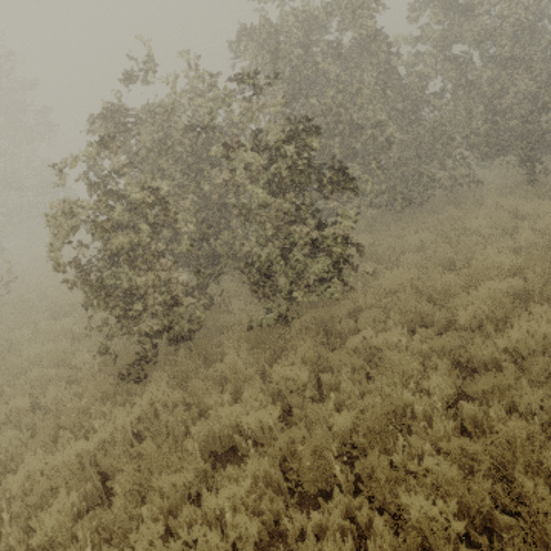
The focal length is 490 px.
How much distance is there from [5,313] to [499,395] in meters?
13.6

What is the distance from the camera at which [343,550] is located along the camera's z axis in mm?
4465

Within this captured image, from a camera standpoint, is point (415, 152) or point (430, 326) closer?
point (430, 326)

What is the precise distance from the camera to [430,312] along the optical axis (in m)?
8.32

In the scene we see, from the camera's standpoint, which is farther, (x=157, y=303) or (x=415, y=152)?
(x=415, y=152)

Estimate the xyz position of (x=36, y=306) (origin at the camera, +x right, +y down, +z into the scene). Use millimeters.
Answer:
(-7094, 859, 14021)

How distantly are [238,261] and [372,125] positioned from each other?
15.4 ft

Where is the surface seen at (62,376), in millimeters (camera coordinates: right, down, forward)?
(-3878, 1769, 8833)

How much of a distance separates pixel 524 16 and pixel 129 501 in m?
13.7

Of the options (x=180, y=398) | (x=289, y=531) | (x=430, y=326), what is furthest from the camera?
(x=430, y=326)

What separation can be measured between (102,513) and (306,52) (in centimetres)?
1015

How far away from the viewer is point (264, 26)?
37.5 ft

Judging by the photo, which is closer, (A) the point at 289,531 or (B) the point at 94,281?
(A) the point at 289,531

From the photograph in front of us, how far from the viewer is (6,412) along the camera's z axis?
799cm

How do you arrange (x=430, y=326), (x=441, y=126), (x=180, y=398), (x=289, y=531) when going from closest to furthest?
1. (x=289, y=531)
2. (x=180, y=398)
3. (x=430, y=326)
4. (x=441, y=126)

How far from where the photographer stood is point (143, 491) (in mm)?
5626

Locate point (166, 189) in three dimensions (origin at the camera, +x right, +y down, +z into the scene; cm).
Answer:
(-165, -131, 708)

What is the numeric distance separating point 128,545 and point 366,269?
221 inches

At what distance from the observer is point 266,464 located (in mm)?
5505

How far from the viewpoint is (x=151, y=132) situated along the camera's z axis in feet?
30.9

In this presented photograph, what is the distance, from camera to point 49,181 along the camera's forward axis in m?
28.3

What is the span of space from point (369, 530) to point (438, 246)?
7372 millimetres

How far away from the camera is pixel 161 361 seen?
895cm
